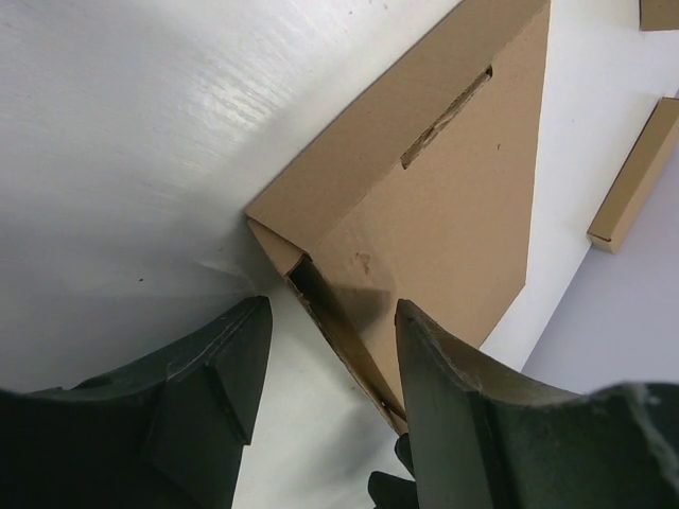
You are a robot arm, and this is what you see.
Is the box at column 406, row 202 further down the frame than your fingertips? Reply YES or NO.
NO

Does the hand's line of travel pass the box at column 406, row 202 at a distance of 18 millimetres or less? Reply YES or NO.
NO

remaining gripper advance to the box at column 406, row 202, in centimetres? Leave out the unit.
1.9

